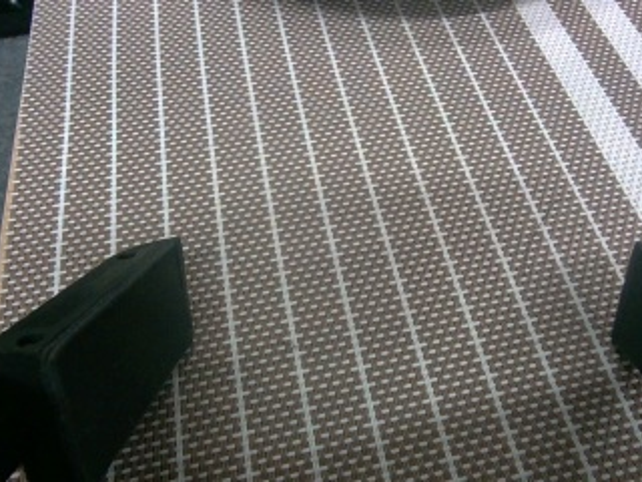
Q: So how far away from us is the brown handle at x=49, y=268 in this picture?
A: Brown handle not visible.
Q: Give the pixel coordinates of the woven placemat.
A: x=388, y=201
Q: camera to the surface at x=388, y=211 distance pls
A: 4.2 inches.
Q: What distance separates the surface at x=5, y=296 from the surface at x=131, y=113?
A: 2.2 inches.
